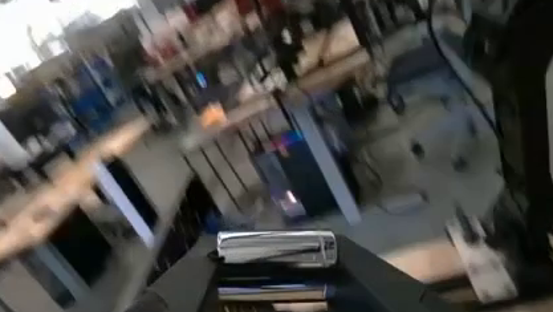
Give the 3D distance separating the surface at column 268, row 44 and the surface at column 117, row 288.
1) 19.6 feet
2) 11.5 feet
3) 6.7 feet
3)

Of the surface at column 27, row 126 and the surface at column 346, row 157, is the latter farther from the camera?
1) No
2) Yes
1)

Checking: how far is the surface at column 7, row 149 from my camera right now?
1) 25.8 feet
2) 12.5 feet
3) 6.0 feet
2)

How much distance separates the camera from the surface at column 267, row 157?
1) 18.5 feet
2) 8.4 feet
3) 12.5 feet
2)

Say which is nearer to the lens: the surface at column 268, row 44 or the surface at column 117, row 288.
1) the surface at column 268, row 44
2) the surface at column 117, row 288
1)

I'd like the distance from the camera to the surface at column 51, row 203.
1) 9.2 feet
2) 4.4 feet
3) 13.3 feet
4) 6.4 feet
1)

